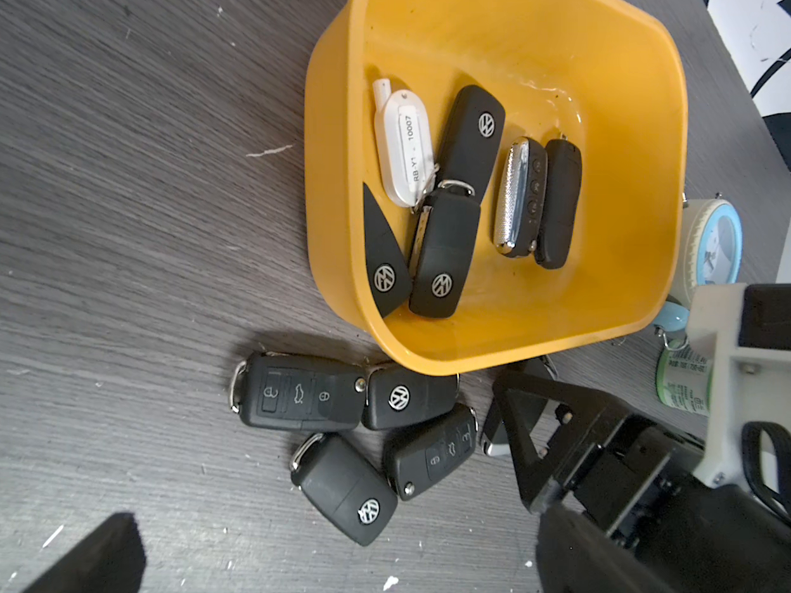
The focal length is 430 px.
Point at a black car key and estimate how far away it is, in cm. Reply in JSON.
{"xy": [339, 481], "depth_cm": 21.5}
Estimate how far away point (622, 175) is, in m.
0.287
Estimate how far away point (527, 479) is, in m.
0.211
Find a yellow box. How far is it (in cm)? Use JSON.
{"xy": [461, 11], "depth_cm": 20.7}
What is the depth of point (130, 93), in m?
0.170
